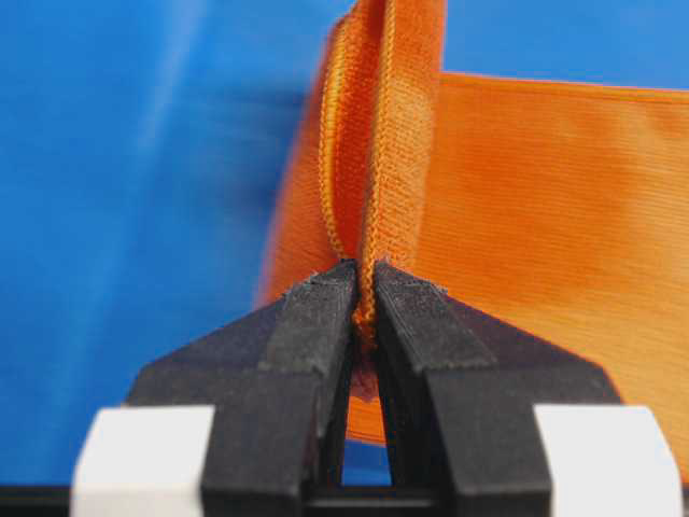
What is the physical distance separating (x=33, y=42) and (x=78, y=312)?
13.6 cm

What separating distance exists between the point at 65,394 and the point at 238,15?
0.181 m

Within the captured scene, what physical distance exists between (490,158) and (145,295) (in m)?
0.142

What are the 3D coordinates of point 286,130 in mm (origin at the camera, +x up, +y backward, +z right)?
(51, -285, -19)

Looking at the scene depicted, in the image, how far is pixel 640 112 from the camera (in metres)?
0.265

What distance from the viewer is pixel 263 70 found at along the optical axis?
0.981 feet

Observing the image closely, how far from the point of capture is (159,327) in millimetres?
255

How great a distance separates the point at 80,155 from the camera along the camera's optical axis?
286 mm

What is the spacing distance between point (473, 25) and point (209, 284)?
0.159 metres

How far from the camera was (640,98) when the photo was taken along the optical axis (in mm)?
268

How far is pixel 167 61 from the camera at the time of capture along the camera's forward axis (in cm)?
30.3

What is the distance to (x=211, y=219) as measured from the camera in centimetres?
27.2

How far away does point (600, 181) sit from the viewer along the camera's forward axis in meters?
0.254

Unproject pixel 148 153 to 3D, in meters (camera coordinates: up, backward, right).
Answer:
(0.042, -0.285, -0.077)

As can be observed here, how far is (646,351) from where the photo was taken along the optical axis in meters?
0.229

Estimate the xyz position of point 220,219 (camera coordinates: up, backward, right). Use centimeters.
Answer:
(1.4, -27.2, -4.4)

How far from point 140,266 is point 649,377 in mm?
188
